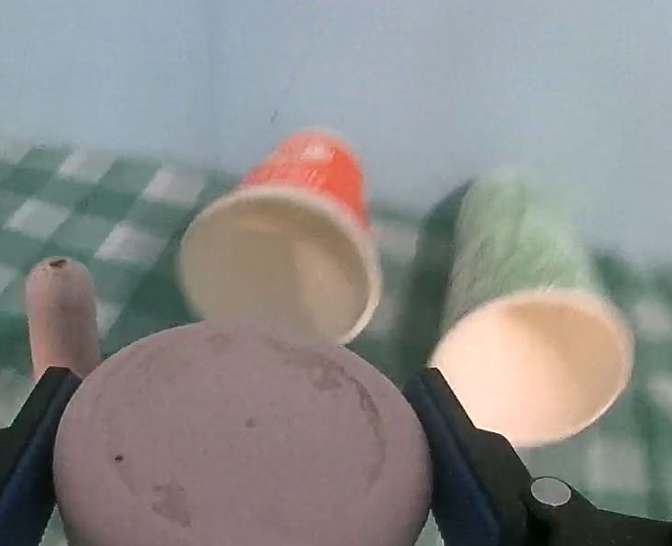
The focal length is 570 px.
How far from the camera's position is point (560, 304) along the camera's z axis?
194 millimetres

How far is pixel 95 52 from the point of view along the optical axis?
0.31 metres

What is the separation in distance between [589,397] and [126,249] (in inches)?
9.85

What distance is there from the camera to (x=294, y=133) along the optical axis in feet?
1.02

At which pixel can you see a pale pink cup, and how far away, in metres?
(238,521), 0.074 metres

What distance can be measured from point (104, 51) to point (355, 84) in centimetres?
15.8

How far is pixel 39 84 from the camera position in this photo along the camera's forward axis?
33.3cm

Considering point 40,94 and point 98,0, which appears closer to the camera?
point 98,0

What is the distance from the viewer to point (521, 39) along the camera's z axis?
0.28 meters

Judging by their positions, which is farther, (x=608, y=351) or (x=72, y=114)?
(x=72, y=114)

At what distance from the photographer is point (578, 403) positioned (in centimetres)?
23.5

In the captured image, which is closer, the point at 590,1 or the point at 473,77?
the point at 590,1

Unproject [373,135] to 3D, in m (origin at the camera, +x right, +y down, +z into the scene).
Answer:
(0.023, -0.081, 0.330)

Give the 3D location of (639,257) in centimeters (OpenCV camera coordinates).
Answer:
(21.3, -0.7, 35.4)

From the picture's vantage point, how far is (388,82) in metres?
0.31

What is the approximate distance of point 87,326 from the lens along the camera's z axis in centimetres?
13.3

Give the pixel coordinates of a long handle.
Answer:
(61, 319)

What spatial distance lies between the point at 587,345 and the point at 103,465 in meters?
0.21

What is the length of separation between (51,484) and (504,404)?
0.21 metres
